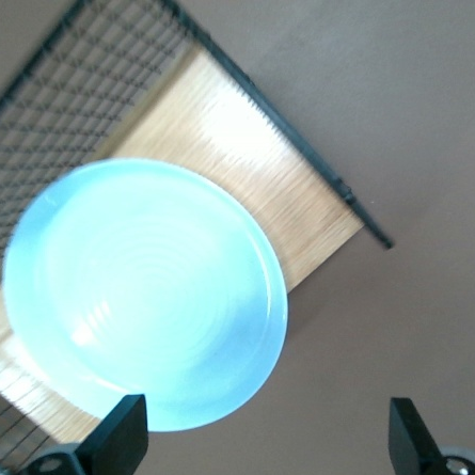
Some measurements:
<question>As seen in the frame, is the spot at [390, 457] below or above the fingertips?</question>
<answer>below</answer>
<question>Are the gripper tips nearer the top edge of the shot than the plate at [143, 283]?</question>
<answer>no</answer>
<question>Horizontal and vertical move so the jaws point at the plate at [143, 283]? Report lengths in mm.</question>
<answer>left by 92 millimeters and up by 30 millimeters</answer>
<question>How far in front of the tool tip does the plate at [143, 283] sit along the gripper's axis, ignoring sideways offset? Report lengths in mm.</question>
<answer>approximately 116 millimeters</answer>
